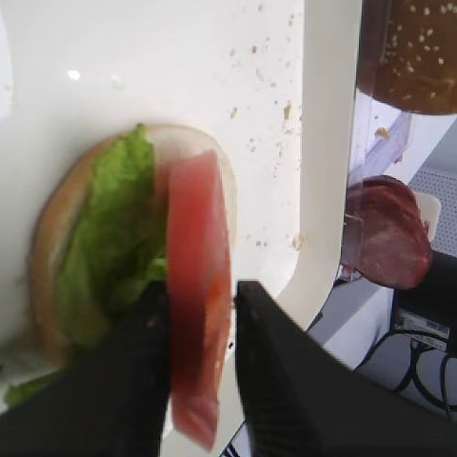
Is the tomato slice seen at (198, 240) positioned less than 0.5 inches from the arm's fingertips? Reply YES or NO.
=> NO
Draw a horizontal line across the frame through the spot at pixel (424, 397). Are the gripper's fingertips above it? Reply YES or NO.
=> YES
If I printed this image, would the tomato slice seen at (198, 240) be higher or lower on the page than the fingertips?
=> higher
